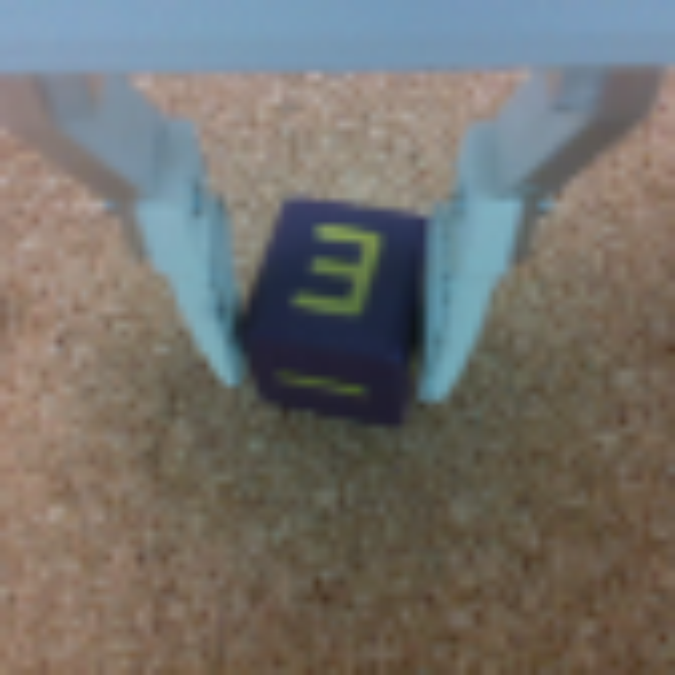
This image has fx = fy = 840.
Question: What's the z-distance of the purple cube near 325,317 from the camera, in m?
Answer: 0.172

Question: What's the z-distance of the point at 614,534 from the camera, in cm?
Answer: 17.8

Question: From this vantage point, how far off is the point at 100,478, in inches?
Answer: 7.5

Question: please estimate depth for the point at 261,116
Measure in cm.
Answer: 24.2

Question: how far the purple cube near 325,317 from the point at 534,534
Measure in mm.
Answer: 64

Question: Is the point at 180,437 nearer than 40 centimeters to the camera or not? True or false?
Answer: true

